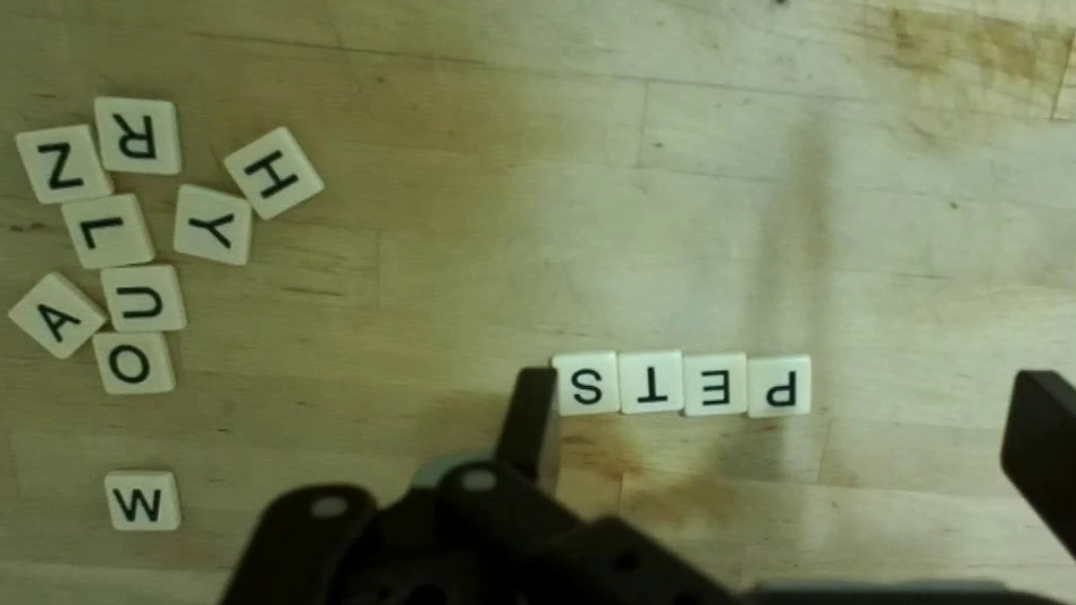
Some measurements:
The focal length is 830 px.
**What does the N-or-Z block near (64,166) measure across?**
0.019 meters.

**Planning a pinch grasp on the W-or-M block near (141,501): how wide is it?**
0.020 meters.

